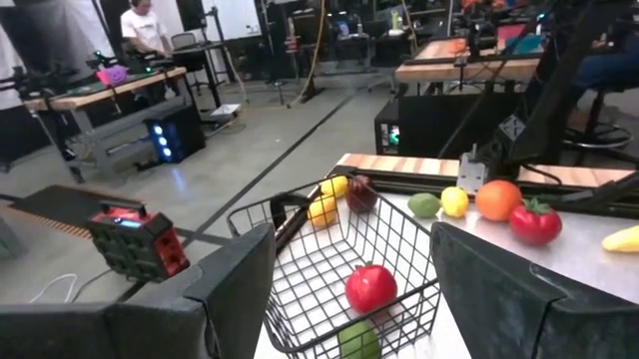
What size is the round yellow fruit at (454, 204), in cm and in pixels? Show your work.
Physical size ≈ 5.7 cm
Opposite edges: (454, 186), (454, 216)
Size in pixels = 216 − 186 = 30 px
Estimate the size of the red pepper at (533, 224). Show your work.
Physical size ≈ 6.6 cm
Opposite edges: (521, 239), (549, 207)
Size in pixels = √((549 − 521)² + (239 − 207)²) = 43 px
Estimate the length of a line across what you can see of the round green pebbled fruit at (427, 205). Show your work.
Physical size ≈ 5.9 cm
Opposite edges: (408, 205), (440, 205)
Size in pixels = 440 − 408 = 32 px
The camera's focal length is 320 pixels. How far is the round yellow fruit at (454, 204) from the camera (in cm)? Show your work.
Depth = focal length × physical size ÷ size in pixels = 320 × 5.7 ÷ 30 = 60.8 cm
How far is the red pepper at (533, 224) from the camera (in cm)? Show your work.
Depth = focal length × physical size ÷ size in pixels = 320 × 6.6 ÷ 43 = 49.1 cm
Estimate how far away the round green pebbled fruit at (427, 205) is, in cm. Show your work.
Depth = focal length × physical size ÷ size in pixels = 320 × 5.9 ÷ 32 = 59.0 cm
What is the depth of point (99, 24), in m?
3.88
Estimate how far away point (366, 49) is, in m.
4.88
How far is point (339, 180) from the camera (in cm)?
70.7
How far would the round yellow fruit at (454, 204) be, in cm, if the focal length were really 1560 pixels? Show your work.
Depth = focal length × physical size ÷ size in pixels = 1560 × 5.7 ÷ 30 = 296.4 cm
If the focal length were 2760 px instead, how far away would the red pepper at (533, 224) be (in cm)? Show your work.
Depth = focal length × physical size ÷ size in pixels = 2760 × 6.6 ÷ 43 = 423.6 cm
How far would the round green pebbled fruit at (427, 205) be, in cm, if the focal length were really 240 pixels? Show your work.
Depth = focal length × physical size ÷ size in pixels = 240 × 5.9 ÷ 32 = 44.2 cm
